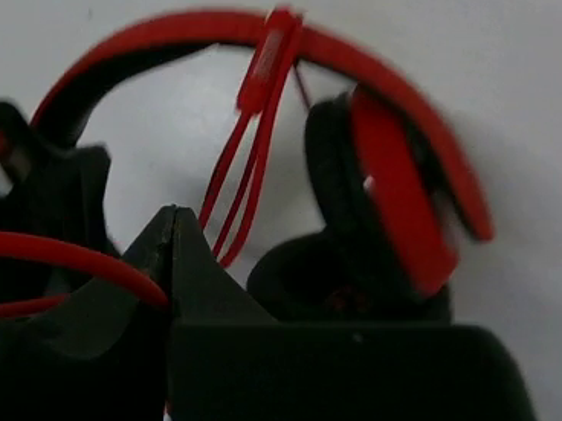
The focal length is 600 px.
With the gripper camera view in mind, would the red ear cup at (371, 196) be narrower than 0.09 m?
Yes

To sit in the horizontal centre of the image, should the red ear cup move right or left?
left

To move the red ear cup at (371, 196) onto the spot where the headphones at (385, 154) is, which way and how far in camera left/right, up/down and forward/back? In metres, please.
0.006 right / 0.016 up / 0.002 forward

